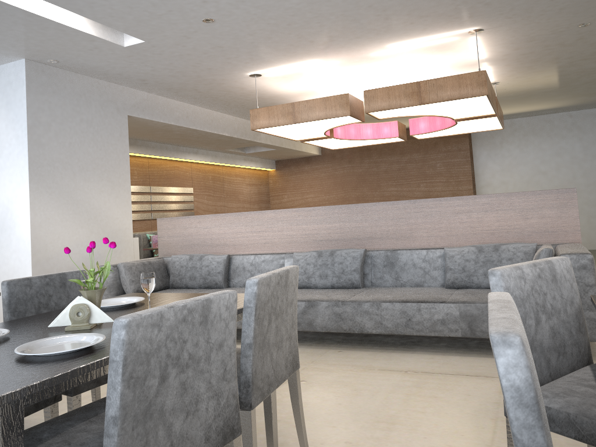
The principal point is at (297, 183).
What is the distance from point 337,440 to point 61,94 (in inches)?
164

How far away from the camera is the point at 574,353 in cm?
149

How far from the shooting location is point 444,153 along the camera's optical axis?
977 cm

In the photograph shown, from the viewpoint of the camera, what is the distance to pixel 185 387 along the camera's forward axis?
1.17m

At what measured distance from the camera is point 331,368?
314cm

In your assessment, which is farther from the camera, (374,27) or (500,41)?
(500,41)

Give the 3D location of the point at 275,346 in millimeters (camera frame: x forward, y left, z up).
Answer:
(1680, 75, -532)

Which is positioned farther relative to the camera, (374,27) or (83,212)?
(83,212)

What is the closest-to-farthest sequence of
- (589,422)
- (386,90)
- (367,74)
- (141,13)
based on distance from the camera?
(589,422) → (141,13) → (386,90) → (367,74)

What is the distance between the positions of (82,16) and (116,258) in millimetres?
2607

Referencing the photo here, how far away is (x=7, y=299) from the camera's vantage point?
2011 millimetres

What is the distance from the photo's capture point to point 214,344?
4.11 feet

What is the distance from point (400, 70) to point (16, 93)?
392 cm

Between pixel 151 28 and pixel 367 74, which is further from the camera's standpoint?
pixel 367 74

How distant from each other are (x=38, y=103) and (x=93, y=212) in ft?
3.84

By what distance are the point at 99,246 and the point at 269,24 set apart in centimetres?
281

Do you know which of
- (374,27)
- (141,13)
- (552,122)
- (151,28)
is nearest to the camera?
(141,13)

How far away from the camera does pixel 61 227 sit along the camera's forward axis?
189 inches

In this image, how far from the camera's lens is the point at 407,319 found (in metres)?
3.30

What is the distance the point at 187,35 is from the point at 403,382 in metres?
3.14

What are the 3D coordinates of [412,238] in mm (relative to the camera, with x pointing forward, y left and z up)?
(4126, -917, -444)

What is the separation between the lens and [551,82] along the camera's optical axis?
6.94 metres

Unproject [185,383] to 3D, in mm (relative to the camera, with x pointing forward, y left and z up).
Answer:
(1167, 254, -455)
